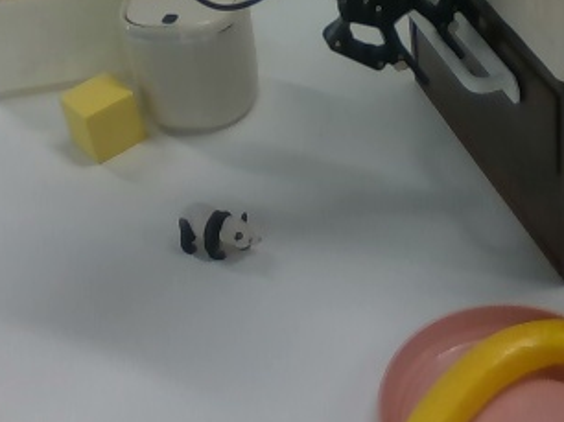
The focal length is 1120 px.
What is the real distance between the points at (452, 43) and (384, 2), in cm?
8.1
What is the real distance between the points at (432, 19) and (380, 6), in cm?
5.5
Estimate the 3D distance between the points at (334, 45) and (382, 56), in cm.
5.0
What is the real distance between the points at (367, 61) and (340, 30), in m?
0.039
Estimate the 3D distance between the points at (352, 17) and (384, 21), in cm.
2.7
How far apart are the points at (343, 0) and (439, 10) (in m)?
0.100
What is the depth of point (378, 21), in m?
0.962
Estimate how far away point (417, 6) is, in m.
0.967
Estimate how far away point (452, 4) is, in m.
0.980
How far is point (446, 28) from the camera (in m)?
0.990
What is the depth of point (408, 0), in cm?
96.0
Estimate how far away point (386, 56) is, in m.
0.994
